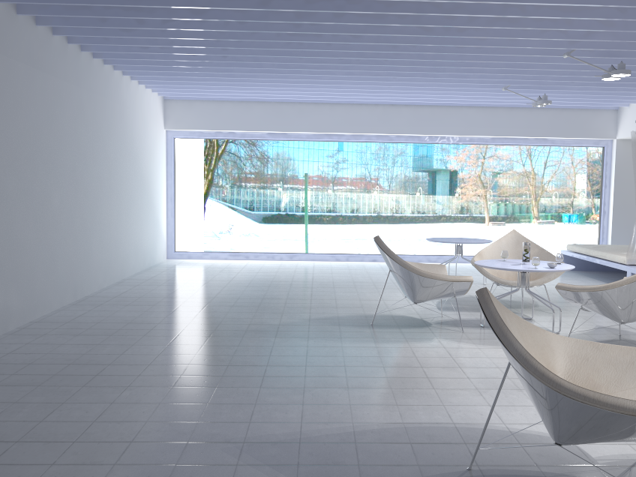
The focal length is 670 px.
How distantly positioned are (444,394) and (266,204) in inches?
342

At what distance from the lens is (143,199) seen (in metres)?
9.11

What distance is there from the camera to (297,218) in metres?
12.1

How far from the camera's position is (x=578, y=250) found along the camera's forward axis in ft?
30.0

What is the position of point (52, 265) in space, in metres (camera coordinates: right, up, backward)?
(-2.37, -0.24, -6.06)

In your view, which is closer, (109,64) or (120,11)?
(120,11)

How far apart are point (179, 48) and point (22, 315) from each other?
298 centimetres

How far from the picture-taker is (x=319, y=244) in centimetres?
1216

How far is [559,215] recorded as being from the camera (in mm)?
12109

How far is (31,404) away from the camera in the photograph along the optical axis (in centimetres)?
349

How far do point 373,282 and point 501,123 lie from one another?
3.77m

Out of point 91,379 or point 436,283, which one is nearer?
point 91,379

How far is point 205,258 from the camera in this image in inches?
415

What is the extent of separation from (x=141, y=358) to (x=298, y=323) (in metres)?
1.56

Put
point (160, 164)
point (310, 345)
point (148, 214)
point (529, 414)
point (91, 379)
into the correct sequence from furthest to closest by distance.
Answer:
1. point (160, 164)
2. point (148, 214)
3. point (310, 345)
4. point (91, 379)
5. point (529, 414)

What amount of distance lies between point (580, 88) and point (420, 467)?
23.1 ft

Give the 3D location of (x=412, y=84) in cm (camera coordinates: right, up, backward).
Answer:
(120, 196, -844)

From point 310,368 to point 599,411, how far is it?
2315 mm

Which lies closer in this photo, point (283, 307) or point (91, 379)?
point (91, 379)

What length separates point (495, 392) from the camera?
375 cm

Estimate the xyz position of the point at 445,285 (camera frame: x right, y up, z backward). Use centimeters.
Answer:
(102, -37, -524)

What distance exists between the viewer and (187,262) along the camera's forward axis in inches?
400

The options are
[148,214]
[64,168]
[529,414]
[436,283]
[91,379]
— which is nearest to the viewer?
[529,414]
